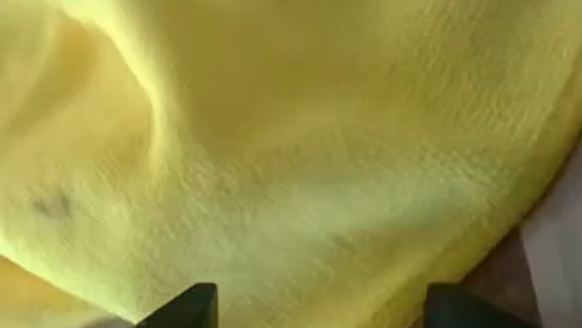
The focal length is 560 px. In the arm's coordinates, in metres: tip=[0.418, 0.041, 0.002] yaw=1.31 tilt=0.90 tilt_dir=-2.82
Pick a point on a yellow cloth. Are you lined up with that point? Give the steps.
Yellow cloth: pixel (261, 90)
Spot straight below the gripper: (351, 317)
Gap right in the image: about -0.017 m
Gap up in the image: about 0.056 m
Image right, in the arm's axes = (cos(yaw), sin(yaw)) = (cos(1.31), sin(1.31)) = (0.258, 0.966)
Image up, in the arm's axes = (-sin(yaw), cos(yaw)) = (-0.966, 0.258)
Move = gap right * image right + gap up * image up = -0.017 * (0.258, 0.966) + 0.056 * (-0.966, 0.258) = (-0.058, -0.002) m
Target = tip + move = (0.418, 0.041) + (-0.058, -0.002) = (0.360, 0.039) m
Length of the move = sqrt((-0.058)^2 + (-0.002)^2) = 0.058 m
Lined up (within 0.02 m)? 0.058 >= 0.02, so no
